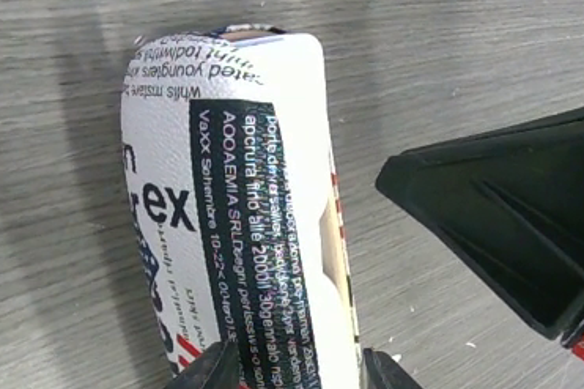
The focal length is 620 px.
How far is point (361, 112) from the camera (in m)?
0.247
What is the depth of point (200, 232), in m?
0.143
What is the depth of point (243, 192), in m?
0.135
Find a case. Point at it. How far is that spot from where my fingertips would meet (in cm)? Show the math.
Where the fingertips would meet: pixel (296, 357), depth ~ 14.9 cm
Case: pixel (258, 224), depth ~ 13.7 cm
Forward = object depth - fingertip depth = 13.7 - 14.9 = -1.2 cm
Right of the fingertips ~ -0.8 cm
Down from the fingertips ~ -3.1 cm
Straight-line distance = sqrt(forward**2 + right**2 + down**2) = sqrt((-1.2)**2 + (-0.8)**2 + (-3.1)**2) = 3.4 cm
